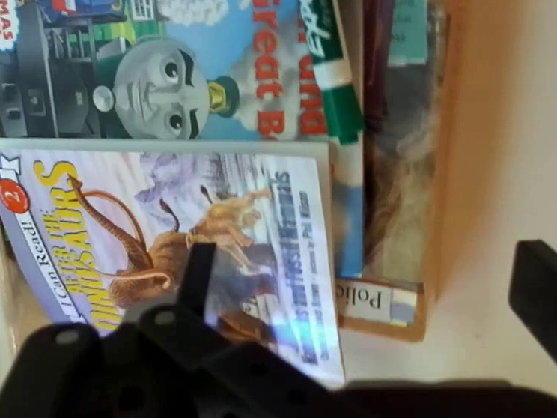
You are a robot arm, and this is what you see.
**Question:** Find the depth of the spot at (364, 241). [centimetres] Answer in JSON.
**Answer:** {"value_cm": 28.9}

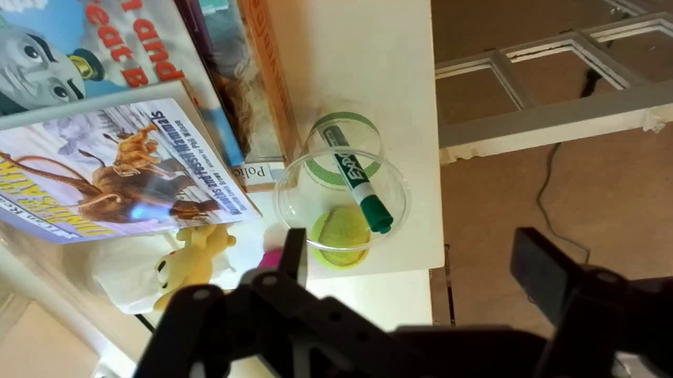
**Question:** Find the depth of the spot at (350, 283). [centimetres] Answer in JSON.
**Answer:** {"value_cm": 84.6}

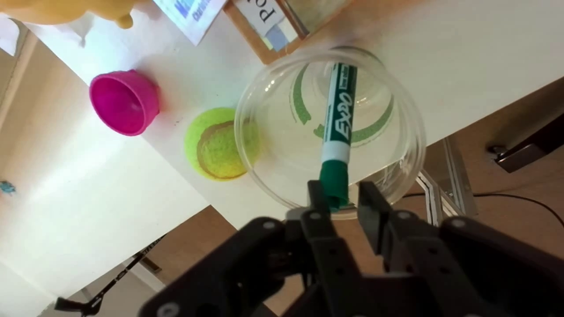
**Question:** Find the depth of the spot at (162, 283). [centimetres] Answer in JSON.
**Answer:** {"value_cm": 263.3}

